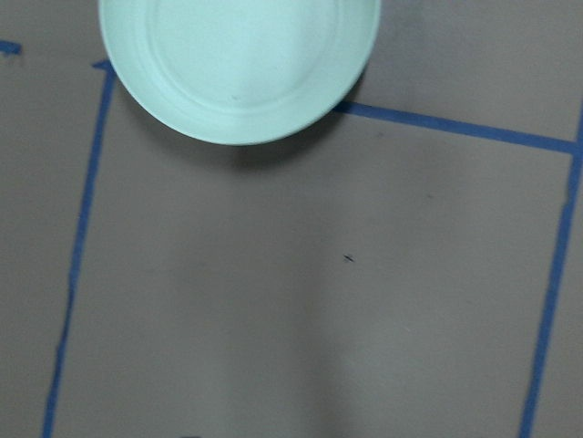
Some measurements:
Looking at this photo, what's the depth of the point at column 36, row 380? Answer in millimeters.
383 mm.
So how far is the point at column 384, row 349 from the point at column 302, row 66? Answer in millimeters.
247 mm.
Guess how far the point at column 9, row 392 is from the lens. Answer in millimeters.
385 mm.
From this vantage point, how far off is the point at column 550, row 134? Answer in millimeters.
343 mm.
Does the point at column 302, row 66 fall at a range of less than 600 mm from the camera? Answer yes or no.
Yes.
Let me know the depth of the point at column 531, row 314. Answer in millimeters.
345 mm.
Camera-to-point at column 89, row 242 range? Answer in millimeters.
378 mm.
